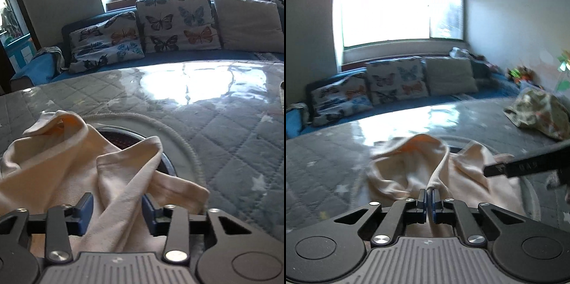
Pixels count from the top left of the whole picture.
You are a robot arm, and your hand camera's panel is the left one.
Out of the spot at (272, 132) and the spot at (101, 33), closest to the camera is the spot at (272, 132).
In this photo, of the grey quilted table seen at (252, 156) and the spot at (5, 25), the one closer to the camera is the grey quilted table seen at (252, 156).
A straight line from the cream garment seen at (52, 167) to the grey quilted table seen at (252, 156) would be 22.7 cm long.
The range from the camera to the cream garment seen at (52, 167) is 19.2 cm.
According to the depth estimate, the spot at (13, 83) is 122.0 cm from the camera.
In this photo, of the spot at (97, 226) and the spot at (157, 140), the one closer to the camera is the spot at (97, 226).
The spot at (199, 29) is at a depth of 137.4 cm.
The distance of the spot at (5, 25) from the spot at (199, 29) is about 355.0 cm.
